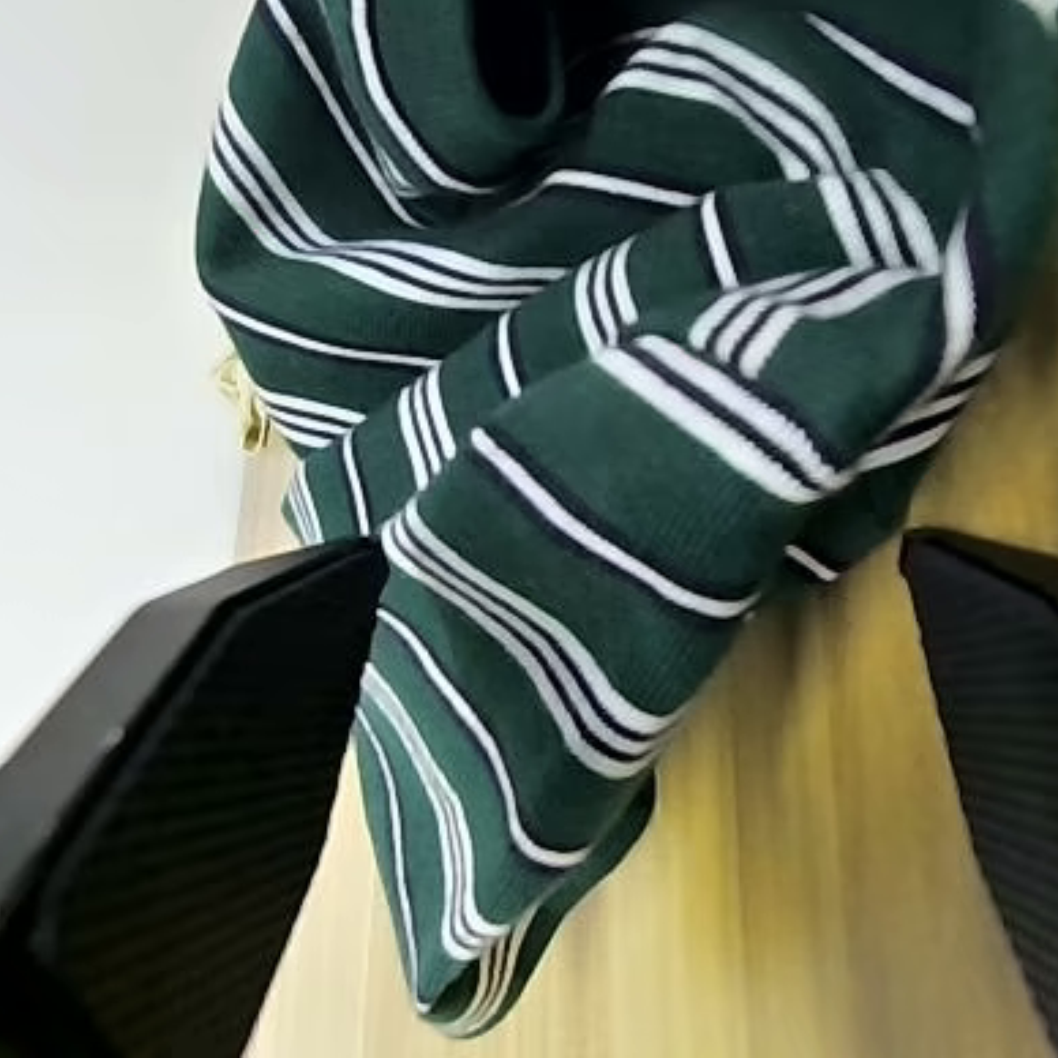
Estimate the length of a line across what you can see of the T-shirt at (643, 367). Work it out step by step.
True size ≈ 14.2 cm
Edges: (240, 43), (871, 551)
Apparent size = √((871 - 240)² + (551 - 43)²) = 810 px
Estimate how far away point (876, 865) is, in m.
0.120
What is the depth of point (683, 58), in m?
0.125
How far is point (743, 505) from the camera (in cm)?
9.1
